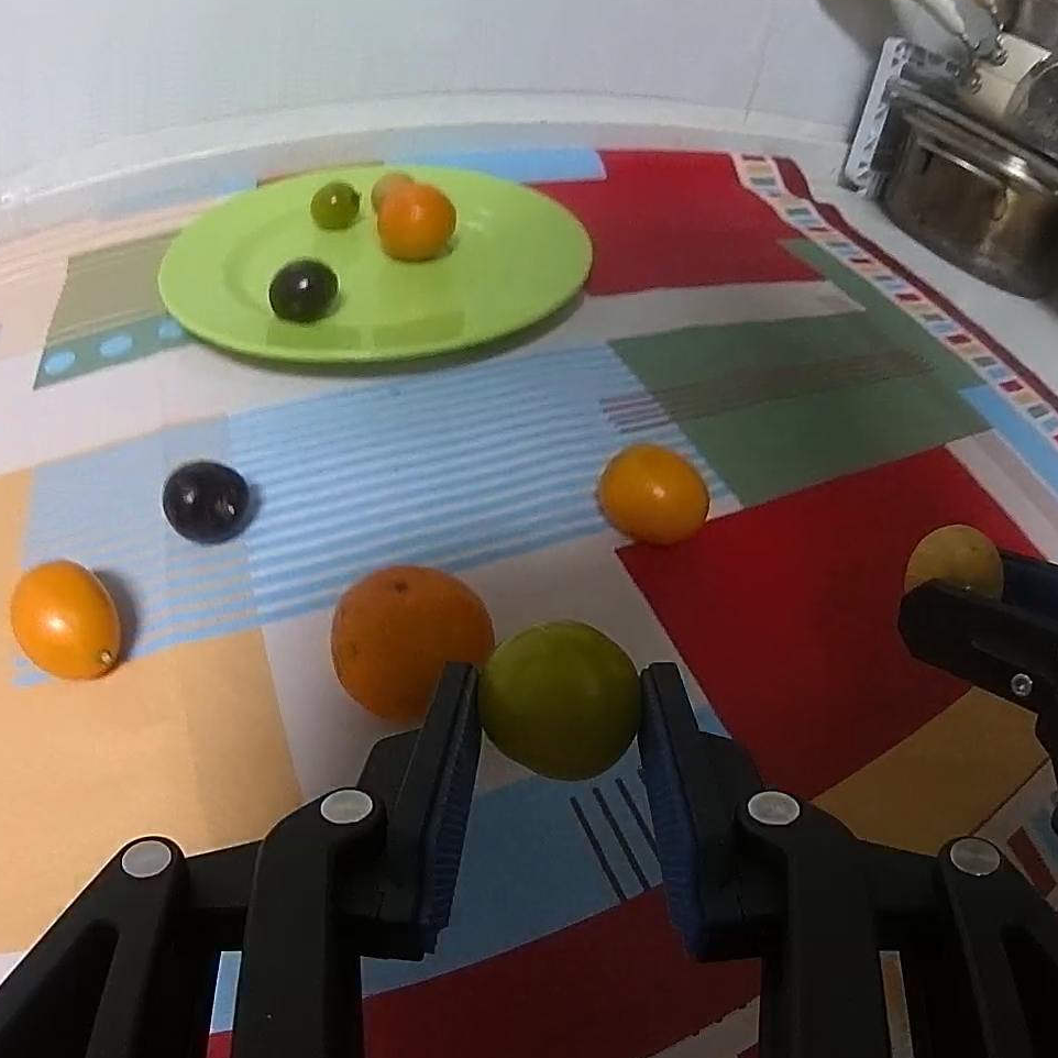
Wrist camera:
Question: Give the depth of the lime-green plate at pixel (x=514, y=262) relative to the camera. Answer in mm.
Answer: The lime-green plate at pixel (x=514, y=262) sits about 327 millimeters away.

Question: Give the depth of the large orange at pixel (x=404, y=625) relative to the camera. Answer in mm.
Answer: The large orange at pixel (x=404, y=625) sits about 151 millimeters away.

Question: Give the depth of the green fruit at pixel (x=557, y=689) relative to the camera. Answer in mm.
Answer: The green fruit at pixel (x=557, y=689) sits about 105 millimeters away.

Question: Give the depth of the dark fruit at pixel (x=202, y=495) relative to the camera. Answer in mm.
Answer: The dark fruit at pixel (x=202, y=495) sits about 184 millimeters away.

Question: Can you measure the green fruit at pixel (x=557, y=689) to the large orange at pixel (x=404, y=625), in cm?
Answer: Approximately 5.9 centimeters.

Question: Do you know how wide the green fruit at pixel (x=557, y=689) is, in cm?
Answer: Somewhere near 2.6 centimeters.

